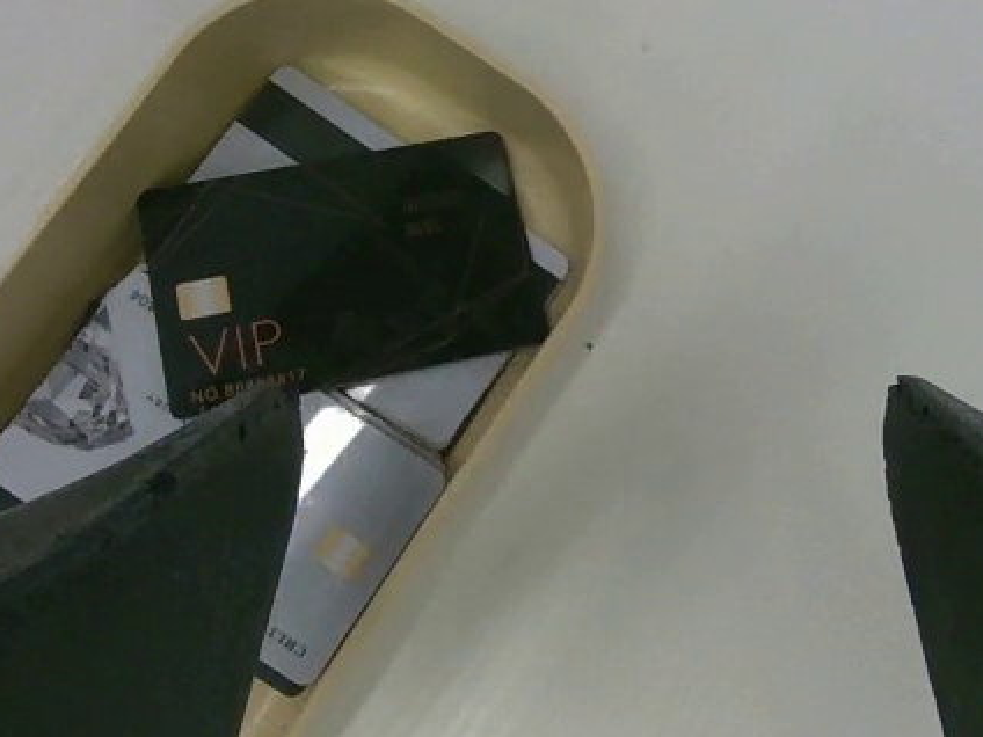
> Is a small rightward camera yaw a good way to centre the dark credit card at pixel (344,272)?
no
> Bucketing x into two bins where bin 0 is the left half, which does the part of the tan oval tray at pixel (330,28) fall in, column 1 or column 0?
column 0
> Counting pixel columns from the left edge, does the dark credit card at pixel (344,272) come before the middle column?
yes
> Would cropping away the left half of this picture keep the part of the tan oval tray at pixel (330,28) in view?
no
